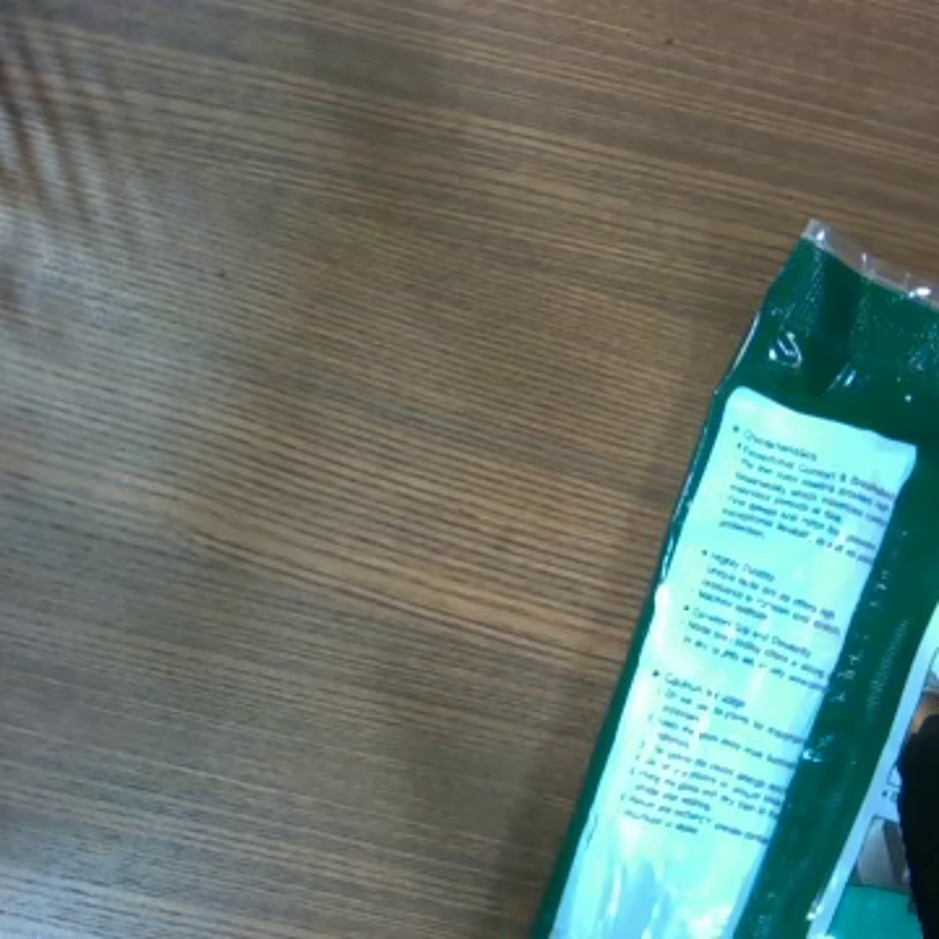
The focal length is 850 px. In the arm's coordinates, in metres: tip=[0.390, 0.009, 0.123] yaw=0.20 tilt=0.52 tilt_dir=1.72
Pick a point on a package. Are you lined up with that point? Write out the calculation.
Package: at (937, 530)
Spot straight below the gripper: (443, 627)
Gap right in the image ≈ 0.129 m
Gap up in the image ≈ 0.027 m
Image right, in the arm's axes = (cos(yaw), sin(yaw)) = (cos(0.20), sin(0.20)) = (0.980, 0.199)
Image up, in the arm's axes = (-sin(yaw), cos(yaw)) = (-0.199, 0.980)
Move = gap right · image right + gap up · image up = 0.129 · (0.980, 0.199) + 0.027 · (-0.199, 0.980) = (0.121, 0.052) m
Goal = tip + move = (0.390, 0.009) + (0.121, 0.052) = (0.511, 0.061) m
Distance to move = √(0.121² + 0.052²) = 0.132 m
Lined up (within 0.02 m)? 0.132 ≥ 0.02, so no
